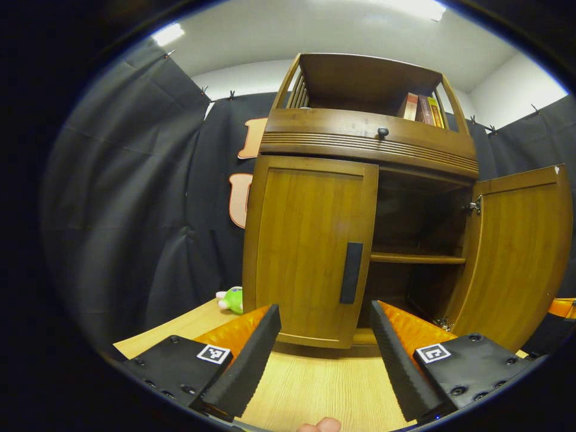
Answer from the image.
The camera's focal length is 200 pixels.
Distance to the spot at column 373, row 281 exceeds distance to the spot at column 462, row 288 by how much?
~42.7 cm.
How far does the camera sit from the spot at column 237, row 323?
~11.0 cm.
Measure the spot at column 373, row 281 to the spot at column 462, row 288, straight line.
~44.6 cm.
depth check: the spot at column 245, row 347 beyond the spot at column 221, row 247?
No.
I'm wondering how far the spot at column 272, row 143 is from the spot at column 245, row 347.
~45.4 cm.
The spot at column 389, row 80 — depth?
~53.4 cm.
